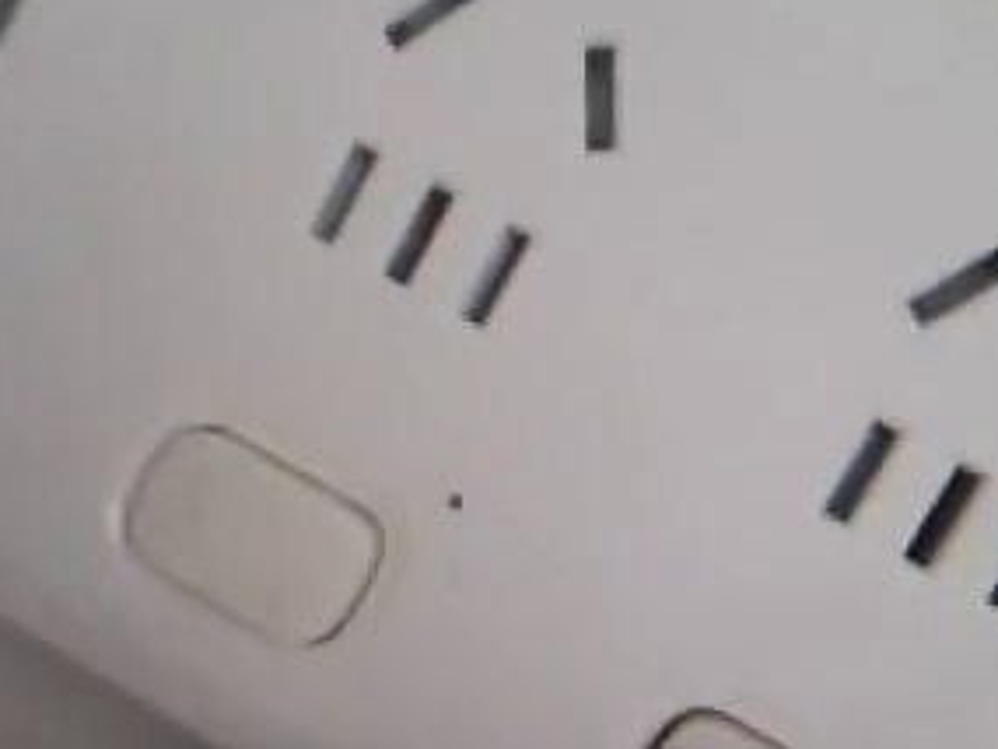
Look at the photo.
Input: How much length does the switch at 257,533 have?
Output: 1.9 centimeters
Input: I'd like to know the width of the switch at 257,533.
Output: 1.2 centimeters
